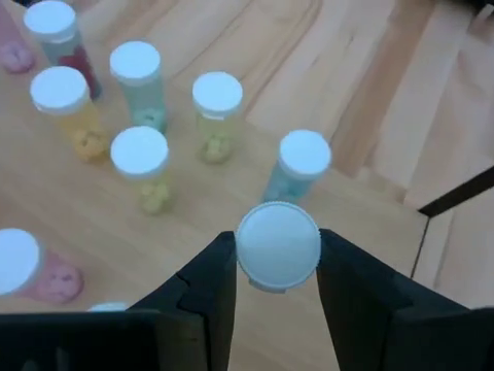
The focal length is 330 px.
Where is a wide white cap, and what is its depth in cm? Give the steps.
Position in the image: (140, 148)
Opposite edges: (110, 152), (168, 152)
Span in the image = 168 - 110 = 58 px
Actual span ~ 2.7 cm
Distance from the camera = focal length * actual span / span in the image = 330 * 2.7 / 58 = 15.4 cm
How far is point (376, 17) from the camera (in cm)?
38.1
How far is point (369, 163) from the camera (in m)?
0.297
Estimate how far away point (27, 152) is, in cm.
21.7
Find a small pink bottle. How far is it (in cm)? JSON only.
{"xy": [0, 29], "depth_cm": 21.2}
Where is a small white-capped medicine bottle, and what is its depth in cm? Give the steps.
Position in the image: (135, 56)
Opposite edges: (122, 89), (163, 85)
Span in the image = sqrt((163 - 122)**2 + (89 - 85)**2) = 41 px
Actual span ~ 2.3 cm
Distance from the camera = focal length * actual span / span in the image = 330 * 2.3 / 41 = 18.5 cm
